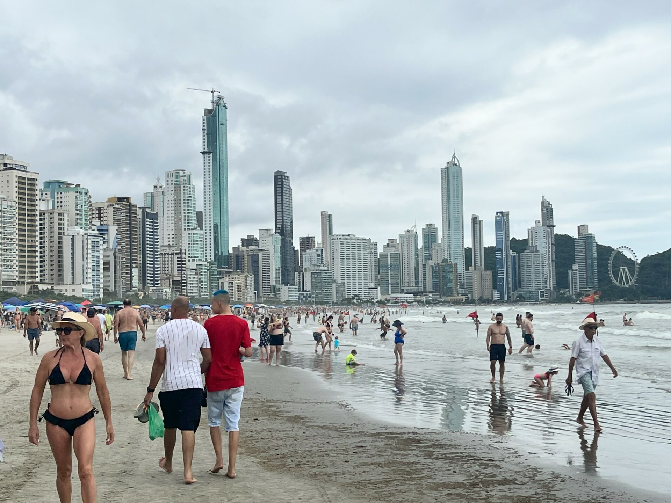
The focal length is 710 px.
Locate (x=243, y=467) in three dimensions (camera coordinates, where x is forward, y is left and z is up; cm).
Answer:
(702, 92, -216)

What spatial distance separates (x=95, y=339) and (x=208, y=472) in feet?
25.6

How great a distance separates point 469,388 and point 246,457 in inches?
338

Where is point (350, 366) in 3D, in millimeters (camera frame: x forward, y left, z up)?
(20795, -435, -3389)

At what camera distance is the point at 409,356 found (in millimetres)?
25597

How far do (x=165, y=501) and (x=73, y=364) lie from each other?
1.50 m

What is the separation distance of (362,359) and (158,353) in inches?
716

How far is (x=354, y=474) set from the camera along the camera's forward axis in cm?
690

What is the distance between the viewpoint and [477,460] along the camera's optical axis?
783cm

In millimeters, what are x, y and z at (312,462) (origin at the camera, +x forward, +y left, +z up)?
(7394, 241, -2218)

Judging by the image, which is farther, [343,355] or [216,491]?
[343,355]

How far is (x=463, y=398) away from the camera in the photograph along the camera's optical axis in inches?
533

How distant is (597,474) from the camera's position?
7.36 metres

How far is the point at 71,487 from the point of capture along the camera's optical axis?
4.90m

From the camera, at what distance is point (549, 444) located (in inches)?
352

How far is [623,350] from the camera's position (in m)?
29.4

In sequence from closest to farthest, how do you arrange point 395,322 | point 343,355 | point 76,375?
point 76,375, point 395,322, point 343,355

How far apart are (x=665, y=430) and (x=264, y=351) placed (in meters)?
14.8

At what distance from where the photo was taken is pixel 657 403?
13262 millimetres

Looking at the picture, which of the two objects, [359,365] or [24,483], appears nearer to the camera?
[24,483]

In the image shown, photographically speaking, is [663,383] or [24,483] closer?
[24,483]

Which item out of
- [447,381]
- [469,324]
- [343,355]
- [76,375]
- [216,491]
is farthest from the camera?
[469,324]

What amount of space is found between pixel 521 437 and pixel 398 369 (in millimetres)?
10496
